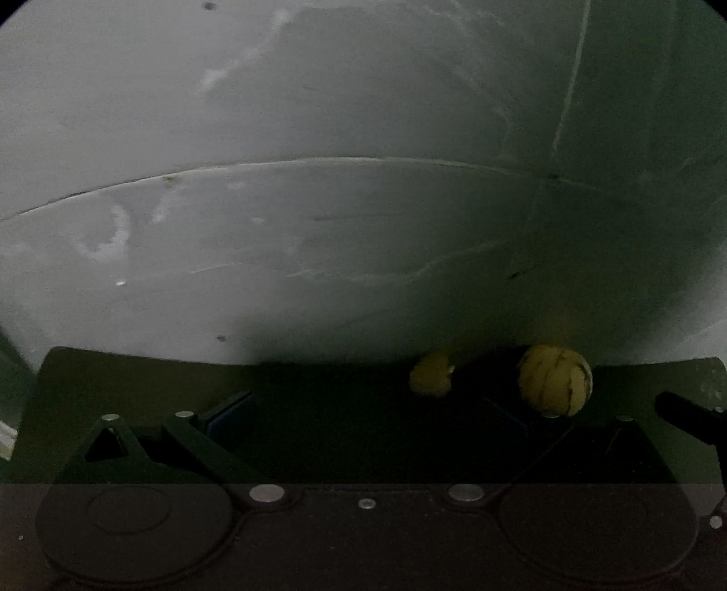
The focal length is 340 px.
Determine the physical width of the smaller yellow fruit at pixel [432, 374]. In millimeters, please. 21
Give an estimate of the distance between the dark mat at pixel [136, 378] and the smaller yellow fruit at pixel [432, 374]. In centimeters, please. 18.3
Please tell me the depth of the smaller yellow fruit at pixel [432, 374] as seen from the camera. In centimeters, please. 17.1
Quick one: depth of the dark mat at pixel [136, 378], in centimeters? 18.1
